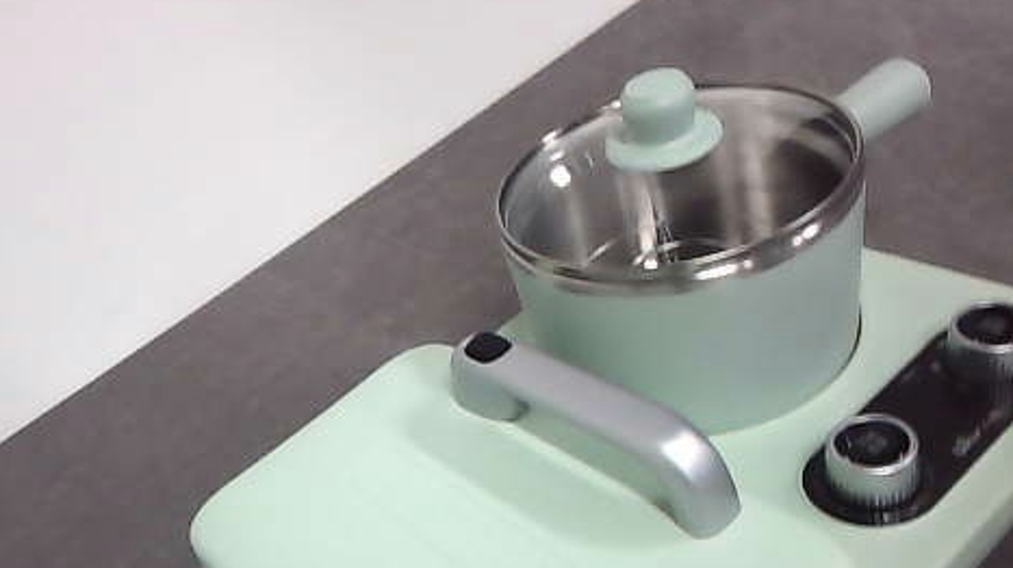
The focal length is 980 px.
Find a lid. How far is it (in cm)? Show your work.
Location: (686, 185)
Edges: (506, 179), (860, 179)
Span in pixels = 860 - 506 = 354 px
True span ≈ 16.0 cm
Distance from the camera = focal length * true span / span in pixels = 980 * 16.0 / 354 = 44.3 cm
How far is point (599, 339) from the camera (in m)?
0.419
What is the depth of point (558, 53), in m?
0.924
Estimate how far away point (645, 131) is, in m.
0.418
